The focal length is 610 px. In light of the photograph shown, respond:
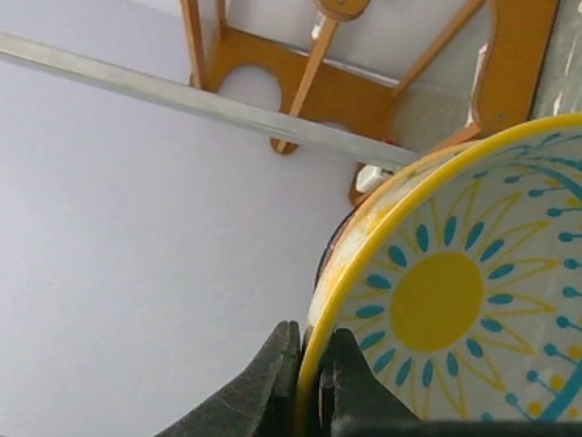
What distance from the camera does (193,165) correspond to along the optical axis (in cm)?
91.5

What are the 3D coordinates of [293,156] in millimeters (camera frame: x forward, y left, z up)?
(929, -5, 92)

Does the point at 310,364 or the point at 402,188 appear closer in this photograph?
the point at 310,364

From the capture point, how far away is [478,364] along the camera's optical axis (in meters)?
0.184

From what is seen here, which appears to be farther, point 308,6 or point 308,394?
point 308,6

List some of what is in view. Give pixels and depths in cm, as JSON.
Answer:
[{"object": "yellow-rimmed sun-pattern bowl", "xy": [517, 297], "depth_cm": 18.1}]

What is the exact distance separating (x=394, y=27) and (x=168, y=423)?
24.75 inches

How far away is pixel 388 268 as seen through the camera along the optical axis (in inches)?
6.65

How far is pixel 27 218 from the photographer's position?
2.920 feet

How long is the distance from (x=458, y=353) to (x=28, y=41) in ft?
0.831

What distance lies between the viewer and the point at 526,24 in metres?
0.445

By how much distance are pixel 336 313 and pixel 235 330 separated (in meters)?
0.807

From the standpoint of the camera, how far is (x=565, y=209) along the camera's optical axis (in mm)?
166

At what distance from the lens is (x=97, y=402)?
0.881 meters

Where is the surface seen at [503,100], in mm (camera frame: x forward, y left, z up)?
(440, -155, 86)

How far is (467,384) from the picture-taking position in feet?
0.600

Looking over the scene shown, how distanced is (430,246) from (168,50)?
0.820 m
